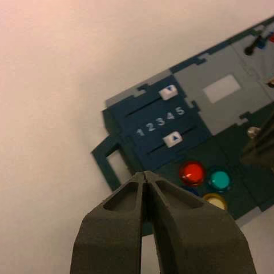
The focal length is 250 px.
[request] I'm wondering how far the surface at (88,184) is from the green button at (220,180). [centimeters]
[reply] about 18.0 centimeters
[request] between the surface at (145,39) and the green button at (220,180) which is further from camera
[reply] the surface at (145,39)
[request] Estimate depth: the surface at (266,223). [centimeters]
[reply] about 35.3 centimeters
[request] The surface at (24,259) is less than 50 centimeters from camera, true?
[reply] yes
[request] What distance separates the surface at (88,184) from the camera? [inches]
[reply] about 14.0 inches
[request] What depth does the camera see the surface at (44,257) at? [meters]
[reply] about 0.332 meters
